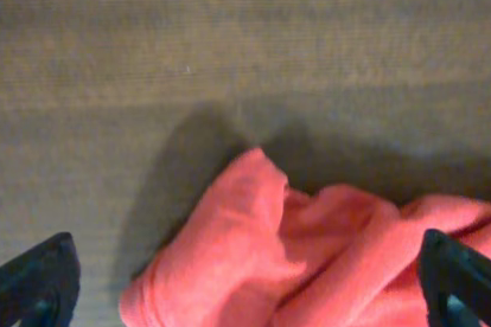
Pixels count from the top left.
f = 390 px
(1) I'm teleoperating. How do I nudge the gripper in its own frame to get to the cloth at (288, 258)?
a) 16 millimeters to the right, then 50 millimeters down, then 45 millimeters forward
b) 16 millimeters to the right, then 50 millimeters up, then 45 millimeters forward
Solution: a) 16 millimeters to the right, then 50 millimeters down, then 45 millimeters forward
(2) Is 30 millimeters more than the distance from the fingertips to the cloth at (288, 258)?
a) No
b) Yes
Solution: a) No
